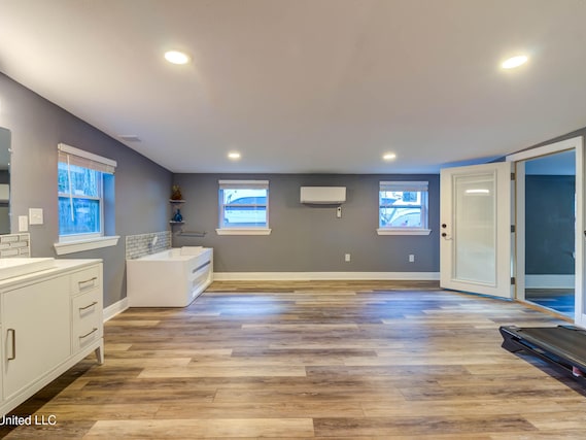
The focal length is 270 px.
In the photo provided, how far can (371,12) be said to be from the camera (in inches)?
52.1

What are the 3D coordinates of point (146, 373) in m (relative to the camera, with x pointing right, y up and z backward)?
(-1.10, -1.16, -2.04)

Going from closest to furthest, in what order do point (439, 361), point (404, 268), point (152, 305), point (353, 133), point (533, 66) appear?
point (533, 66) → point (439, 361) → point (353, 133) → point (152, 305) → point (404, 268)

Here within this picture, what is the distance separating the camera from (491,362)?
2180 millimetres

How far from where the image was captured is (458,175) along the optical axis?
420 cm

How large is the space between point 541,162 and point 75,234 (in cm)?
622

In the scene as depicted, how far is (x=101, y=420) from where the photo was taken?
62.2 inches

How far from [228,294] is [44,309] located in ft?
8.73

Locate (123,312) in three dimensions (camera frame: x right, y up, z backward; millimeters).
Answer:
(-2095, -1145, -3356)

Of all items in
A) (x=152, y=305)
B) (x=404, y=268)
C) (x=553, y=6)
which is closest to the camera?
(x=553, y=6)

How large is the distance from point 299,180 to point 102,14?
13.0 ft

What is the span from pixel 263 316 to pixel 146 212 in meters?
2.42

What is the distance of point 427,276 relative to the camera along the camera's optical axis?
5151 mm

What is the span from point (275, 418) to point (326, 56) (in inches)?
86.7

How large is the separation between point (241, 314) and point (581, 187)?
13.2ft

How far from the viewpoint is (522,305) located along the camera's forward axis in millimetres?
3612

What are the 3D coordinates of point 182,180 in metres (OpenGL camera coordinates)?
(-2.08, 0.74, -5.12)

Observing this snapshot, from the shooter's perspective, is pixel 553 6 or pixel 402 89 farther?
pixel 402 89

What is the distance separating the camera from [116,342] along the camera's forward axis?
2.55m

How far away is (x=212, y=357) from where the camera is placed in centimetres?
228

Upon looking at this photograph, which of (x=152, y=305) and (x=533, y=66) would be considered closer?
(x=533, y=66)

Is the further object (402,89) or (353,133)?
(353,133)

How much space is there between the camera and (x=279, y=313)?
3303mm
